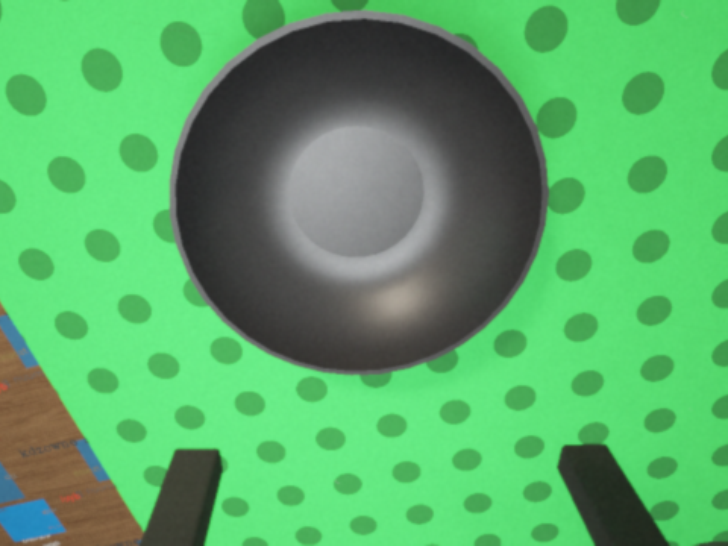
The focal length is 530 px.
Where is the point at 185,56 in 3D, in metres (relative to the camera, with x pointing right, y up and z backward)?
(-0.089, 0.107, -0.260)

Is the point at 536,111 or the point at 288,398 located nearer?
the point at 536,111

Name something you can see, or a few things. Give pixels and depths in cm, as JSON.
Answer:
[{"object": "bowl", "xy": [358, 193], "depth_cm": 28.7}]

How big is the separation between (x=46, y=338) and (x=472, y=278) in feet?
0.86

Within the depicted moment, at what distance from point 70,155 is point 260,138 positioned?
105mm

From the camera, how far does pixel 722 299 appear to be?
326 mm

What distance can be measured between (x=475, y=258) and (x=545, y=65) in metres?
0.10

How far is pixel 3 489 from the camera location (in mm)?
1178

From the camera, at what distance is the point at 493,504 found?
1.287ft

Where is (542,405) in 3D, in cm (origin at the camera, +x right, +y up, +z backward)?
(11.7, -8.7, -35.6)

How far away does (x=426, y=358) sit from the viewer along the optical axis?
0.28 m

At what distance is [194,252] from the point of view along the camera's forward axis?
0.26 meters

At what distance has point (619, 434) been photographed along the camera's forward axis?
14.47 inches

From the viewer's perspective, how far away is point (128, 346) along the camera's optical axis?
328 millimetres

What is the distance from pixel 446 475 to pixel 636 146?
24.5 cm

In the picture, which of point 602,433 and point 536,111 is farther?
point 602,433

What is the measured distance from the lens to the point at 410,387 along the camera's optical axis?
13.66 inches
